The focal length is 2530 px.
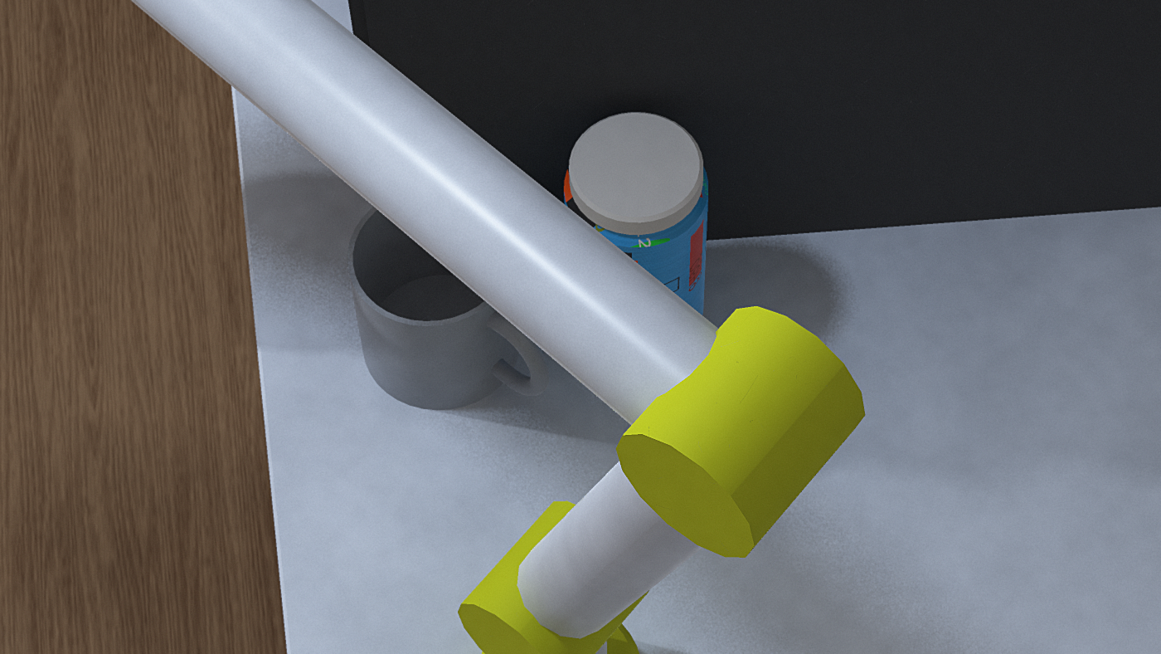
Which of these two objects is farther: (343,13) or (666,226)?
(343,13)

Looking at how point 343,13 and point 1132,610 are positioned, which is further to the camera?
point 343,13

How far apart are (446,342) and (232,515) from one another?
0.911m

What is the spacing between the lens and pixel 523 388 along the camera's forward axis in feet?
4.379

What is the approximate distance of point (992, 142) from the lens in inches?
53.38

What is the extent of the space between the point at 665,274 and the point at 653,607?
171 millimetres

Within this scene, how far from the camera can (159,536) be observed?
216.3 cm

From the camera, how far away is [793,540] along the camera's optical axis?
131.9 cm

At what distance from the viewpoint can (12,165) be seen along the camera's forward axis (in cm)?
236.8

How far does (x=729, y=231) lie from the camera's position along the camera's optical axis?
4.627 feet

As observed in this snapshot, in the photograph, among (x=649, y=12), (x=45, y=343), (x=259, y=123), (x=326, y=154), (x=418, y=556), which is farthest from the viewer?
(x=45, y=343)

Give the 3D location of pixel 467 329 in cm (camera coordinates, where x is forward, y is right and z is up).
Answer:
(130.0, -5.8, -0.1)

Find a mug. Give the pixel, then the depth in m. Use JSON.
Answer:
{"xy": [435, 348], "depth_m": 1.309}

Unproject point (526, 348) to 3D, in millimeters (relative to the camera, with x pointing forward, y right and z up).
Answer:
(1299, -28, -11)

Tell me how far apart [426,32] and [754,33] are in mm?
163

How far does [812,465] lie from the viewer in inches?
35.44

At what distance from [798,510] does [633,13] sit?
0.279 metres

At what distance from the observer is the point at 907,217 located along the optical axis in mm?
1412
